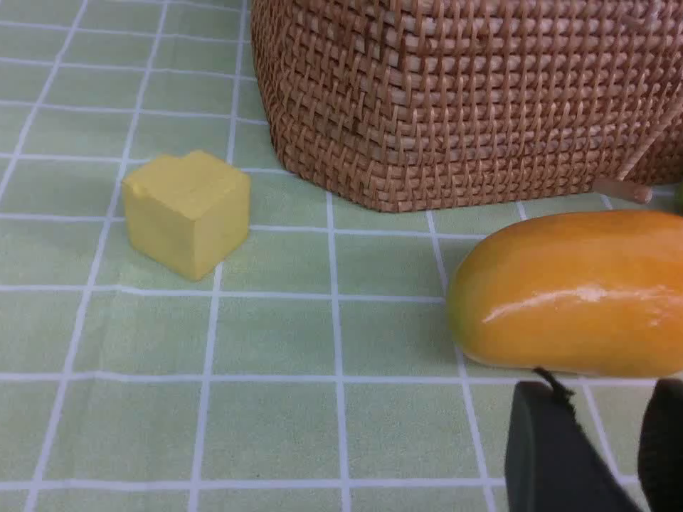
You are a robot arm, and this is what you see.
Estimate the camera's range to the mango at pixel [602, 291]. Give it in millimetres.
About 210 millimetres.
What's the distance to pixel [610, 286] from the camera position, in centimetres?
Depth: 21.1 centimetres.
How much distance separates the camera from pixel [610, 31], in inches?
About 10.2 inches from the camera.
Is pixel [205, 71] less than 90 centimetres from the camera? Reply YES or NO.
YES
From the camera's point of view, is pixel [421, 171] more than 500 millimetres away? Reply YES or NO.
NO
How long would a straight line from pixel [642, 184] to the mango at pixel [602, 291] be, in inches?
It's about 6.1 inches.
